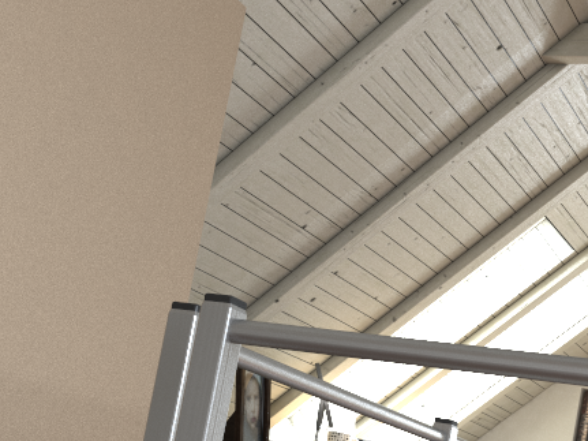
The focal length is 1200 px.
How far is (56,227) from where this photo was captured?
1896 mm

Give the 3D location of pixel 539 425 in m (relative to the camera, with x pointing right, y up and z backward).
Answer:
(1.08, -0.89, -5.18)

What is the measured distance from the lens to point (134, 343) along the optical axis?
81.8 inches

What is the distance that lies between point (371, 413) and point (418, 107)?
1520 mm

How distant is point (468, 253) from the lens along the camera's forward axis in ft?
12.3

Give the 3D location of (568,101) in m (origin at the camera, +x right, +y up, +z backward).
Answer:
(0.76, 0.32, -3.37)

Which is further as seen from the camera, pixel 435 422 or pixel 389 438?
pixel 389 438

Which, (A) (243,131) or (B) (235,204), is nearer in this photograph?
(A) (243,131)

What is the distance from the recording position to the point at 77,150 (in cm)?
193

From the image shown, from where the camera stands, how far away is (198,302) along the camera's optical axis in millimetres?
3196

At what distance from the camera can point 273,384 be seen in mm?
3800

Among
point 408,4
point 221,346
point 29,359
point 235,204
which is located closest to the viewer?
point 221,346

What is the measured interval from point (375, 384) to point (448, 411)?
25.3 inches

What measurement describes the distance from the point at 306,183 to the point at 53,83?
3.96ft

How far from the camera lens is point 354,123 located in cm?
293

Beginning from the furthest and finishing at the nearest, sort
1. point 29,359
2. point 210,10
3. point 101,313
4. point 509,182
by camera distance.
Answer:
point 509,182 > point 210,10 > point 101,313 > point 29,359

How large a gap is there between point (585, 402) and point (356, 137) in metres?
2.63

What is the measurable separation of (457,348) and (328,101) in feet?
5.80

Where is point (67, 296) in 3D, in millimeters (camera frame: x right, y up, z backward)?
(-356, -122, -1922)

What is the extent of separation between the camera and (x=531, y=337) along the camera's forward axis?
15.8ft

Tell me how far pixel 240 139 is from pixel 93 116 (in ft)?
2.68

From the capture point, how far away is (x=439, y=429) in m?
1.87

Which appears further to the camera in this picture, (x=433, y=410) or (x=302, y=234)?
(x=433, y=410)
